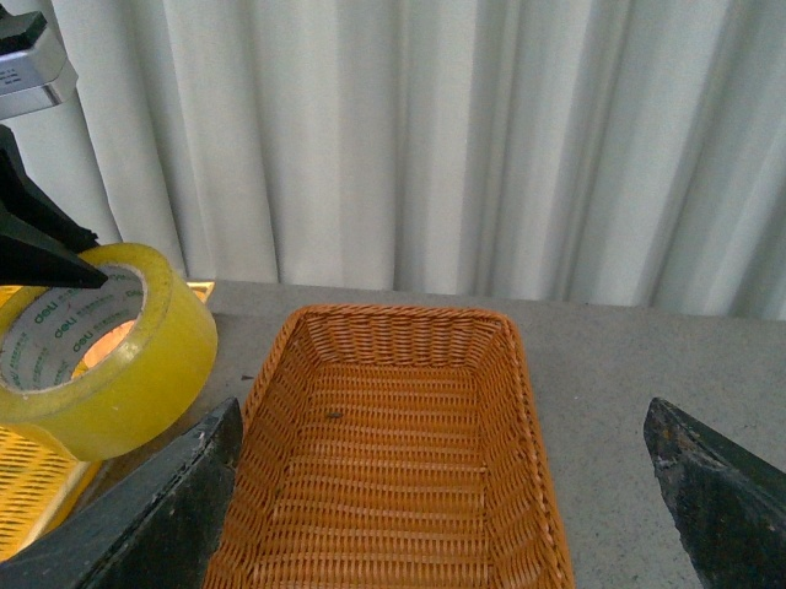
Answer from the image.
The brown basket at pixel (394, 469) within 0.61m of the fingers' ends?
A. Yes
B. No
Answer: A
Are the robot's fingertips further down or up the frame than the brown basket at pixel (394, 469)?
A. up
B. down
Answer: A
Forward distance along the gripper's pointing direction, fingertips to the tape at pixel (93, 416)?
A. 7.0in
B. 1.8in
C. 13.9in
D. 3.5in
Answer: D
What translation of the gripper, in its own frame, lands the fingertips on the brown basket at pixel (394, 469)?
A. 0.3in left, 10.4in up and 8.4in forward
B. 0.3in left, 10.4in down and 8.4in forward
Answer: B
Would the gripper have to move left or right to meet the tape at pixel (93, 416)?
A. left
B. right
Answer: A
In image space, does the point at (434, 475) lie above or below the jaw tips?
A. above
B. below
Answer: B
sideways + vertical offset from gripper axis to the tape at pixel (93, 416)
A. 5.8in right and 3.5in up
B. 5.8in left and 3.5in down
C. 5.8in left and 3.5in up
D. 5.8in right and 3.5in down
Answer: B
